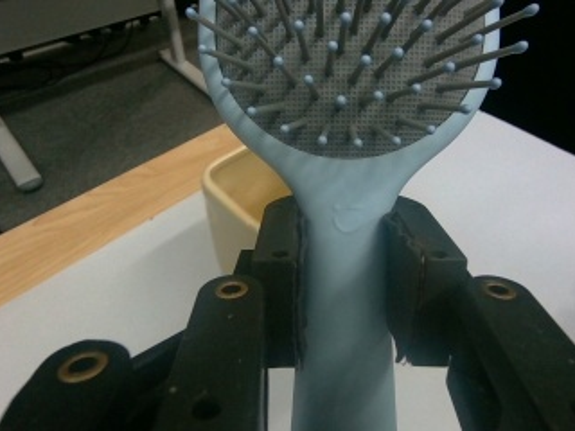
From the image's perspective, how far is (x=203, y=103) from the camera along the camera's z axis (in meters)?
1.629

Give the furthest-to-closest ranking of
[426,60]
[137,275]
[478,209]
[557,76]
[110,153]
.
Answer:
[110,153], [557,76], [478,209], [137,275], [426,60]

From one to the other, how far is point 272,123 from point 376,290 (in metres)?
0.044

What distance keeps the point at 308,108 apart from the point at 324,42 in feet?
0.046

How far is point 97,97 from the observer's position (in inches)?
64.88

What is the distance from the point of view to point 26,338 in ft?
0.971

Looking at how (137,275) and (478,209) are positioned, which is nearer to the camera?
(137,275)

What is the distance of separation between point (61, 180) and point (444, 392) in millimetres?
1395

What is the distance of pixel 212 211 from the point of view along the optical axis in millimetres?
255

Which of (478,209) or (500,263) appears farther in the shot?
(478,209)

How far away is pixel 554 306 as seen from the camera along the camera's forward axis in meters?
0.311

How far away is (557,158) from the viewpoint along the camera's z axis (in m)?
0.432

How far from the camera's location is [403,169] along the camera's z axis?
0.272ft

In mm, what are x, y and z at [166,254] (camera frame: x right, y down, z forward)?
(-106, 34, 346)

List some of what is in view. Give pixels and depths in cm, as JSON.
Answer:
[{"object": "hairbrush", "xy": [347, 223], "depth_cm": 8.4}]

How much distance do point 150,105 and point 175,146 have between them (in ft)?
0.974

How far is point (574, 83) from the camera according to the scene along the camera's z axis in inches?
22.21

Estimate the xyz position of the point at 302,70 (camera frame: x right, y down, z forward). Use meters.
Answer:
(0.003, -0.031, 0.082)
